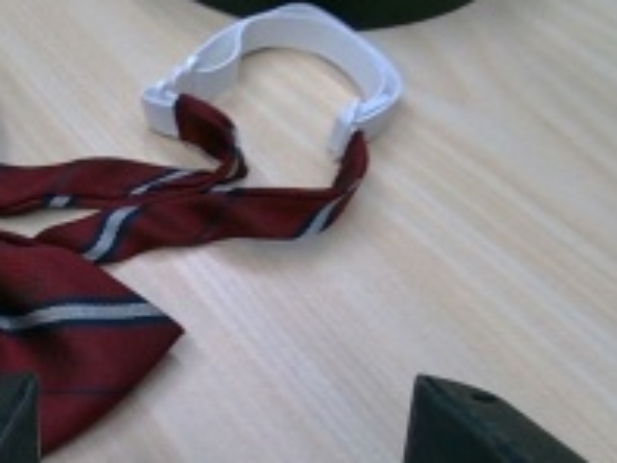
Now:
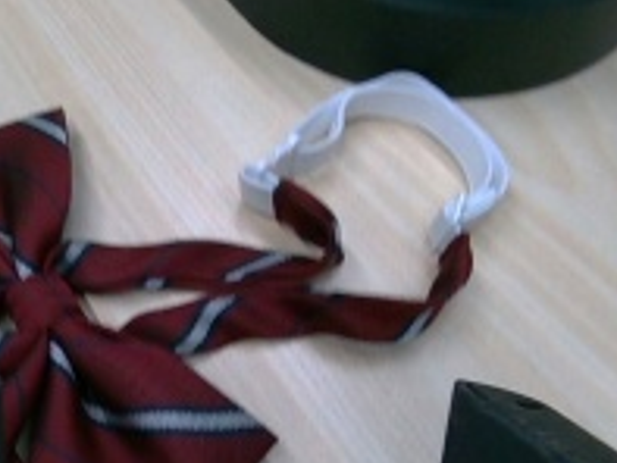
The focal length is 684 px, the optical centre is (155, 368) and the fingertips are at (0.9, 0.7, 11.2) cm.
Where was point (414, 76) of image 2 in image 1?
[308, 5]
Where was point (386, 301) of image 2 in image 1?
[286, 196]
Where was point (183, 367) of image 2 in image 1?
[91, 268]
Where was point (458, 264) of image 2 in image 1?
[355, 159]
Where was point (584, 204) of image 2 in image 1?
[477, 114]
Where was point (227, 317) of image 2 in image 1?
[133, 224]
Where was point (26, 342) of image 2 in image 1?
out of view
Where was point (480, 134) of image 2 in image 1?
[371, 50]
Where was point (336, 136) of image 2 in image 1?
[234, 58]
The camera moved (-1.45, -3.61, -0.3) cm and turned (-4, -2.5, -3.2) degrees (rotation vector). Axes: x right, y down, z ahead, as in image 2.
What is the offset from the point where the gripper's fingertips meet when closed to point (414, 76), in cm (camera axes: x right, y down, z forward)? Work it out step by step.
Match in image 1: (308, 5)
Lens distortion: small
With the camera's turn undone = (308, 5) rotated by (4, 2.5, 3.2) degrees = (369, -53)
Disparity in y = -53 - 76 = -129 px
Pixels from centre = -53 - 368 = -421 px
Depth = (focal length * move down - pixels from centre * move ahead) / disparity = (684 * (-3.61) - (-421) * (-0.3)) / (-129) = (-2469.24 - 126.3) / (-129) = -2595.54 / (-129) = 20.1 cm
Right of the camera = (x - centre x) * depth / focal length = (414 - 155) * 20.1 / 684 = 7.6 cm
Down from the camera = (y - centre y) * depth / focal length = (76 - 368) * 20.1 / 684 = -8.6 cm
From the fingertips = (right, down, depth) - fingertips = (7.6, -8.6, 20.1) - (0.9, 0.7, 11.2) = (6.7, -9.3, 8.9) cm
If I closed now, would that point be between the fingertips? no
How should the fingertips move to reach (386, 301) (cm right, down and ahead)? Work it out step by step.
Match in image 1: (286, 196)
Lens distortion: small
With the camera's turn undone = (286, 196) rotated by (4, 2.5, 3.2) degrees = (331, 151)
Disparity in y = 151 - 301 = -150 px
Pixels from centre = 151 - 368 = -217 px
Depth = (focal length * move down - pixels from centre * move ahead) / disparity = (684 * (-3.61) - (-217) * (-0.3)) / (-150) = (-2469.24 - 65.1) / (-150) = -2534.34 / (-150) = 16.9 cm
Right of the camera = (x - centre x) * depth / focal length = (386 - 155) * 16.9 / 684 = 5.7 cm
Down from the camera = (y - centre y) * depth / focal length = (301 - 368) * 16.9 / 684 = -1.7 cm
From the fingertips = (right, down, depth) - fingertips = (5.7, -1.7, 16.9) - (0.9, 0.7, 11.2) = (4.8, -2.4, 5.7) cm
If I closed now, would that point be between the fingertips? no
